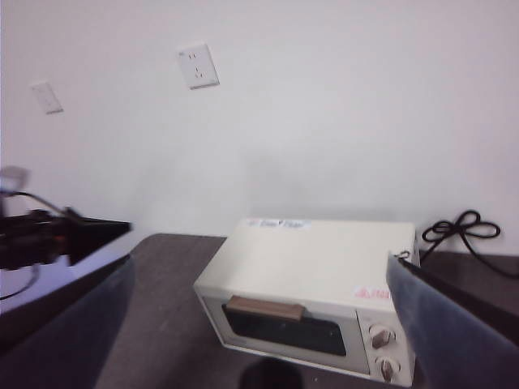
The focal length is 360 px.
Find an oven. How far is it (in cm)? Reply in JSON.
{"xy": [316, 259], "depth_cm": 62.9}
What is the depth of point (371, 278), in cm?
55.9
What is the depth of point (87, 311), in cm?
9.1
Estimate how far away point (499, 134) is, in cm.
68.2
